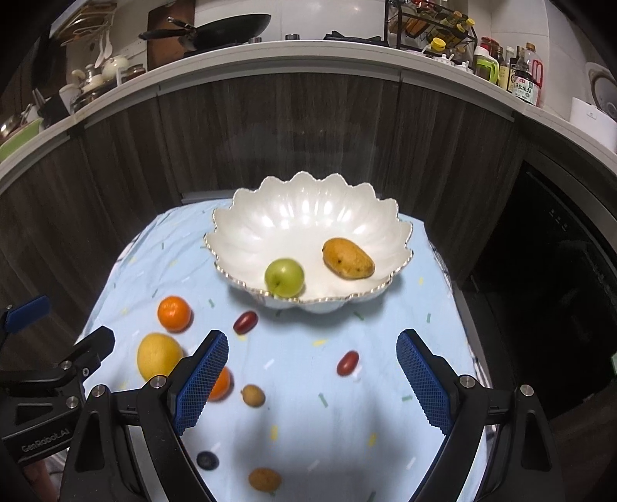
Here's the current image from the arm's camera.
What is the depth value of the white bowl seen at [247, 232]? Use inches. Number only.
14.6
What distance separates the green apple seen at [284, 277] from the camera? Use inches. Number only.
10.8
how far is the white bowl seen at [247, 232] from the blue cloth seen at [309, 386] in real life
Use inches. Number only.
9.9
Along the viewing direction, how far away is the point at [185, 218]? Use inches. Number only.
16.8
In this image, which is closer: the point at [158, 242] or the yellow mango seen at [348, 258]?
yellow mango seen at [348, 258]
